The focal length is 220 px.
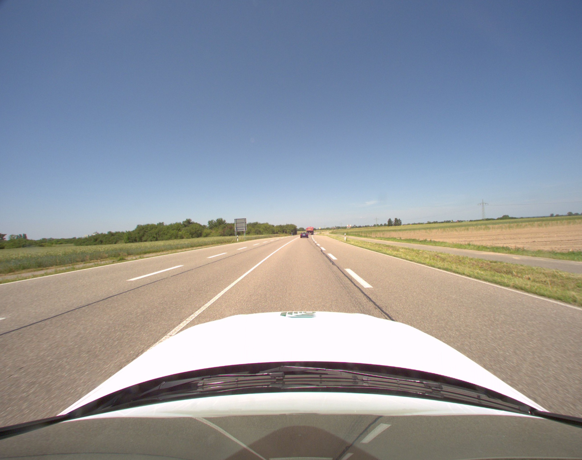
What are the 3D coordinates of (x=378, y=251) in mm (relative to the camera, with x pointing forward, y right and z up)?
(15882, 6069, -1641)

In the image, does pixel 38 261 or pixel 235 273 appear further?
pixel 38 261

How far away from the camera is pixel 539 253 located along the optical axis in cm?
1175

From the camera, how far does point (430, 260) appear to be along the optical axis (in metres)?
11.1

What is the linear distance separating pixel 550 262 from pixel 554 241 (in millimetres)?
18730

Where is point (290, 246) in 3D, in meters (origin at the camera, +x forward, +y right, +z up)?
(22.53, -0.51, -1.79)

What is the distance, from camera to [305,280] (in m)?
6.71

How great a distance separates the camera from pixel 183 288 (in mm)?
5967

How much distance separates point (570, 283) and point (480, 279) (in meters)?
2.23

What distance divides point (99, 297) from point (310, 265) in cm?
705

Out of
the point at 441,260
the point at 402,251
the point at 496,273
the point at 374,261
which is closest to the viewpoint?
the point at 496,273

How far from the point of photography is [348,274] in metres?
7.73

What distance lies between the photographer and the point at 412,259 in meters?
10.9

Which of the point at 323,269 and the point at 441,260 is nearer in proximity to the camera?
the point at 323,269

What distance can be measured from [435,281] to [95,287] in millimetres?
9933

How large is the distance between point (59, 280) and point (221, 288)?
606 centimetres

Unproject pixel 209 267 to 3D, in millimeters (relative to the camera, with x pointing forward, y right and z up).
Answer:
(9611, -3782, -1673)

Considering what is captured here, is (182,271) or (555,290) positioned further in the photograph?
(182,271)

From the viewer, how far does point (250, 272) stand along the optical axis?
8.12 meters

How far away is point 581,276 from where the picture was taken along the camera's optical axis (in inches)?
253

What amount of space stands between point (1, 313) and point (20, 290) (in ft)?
8.25

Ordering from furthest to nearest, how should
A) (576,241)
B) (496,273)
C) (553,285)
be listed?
(576,241) → (496,273) → (553,285)

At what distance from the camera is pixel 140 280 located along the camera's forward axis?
7100 millimetres
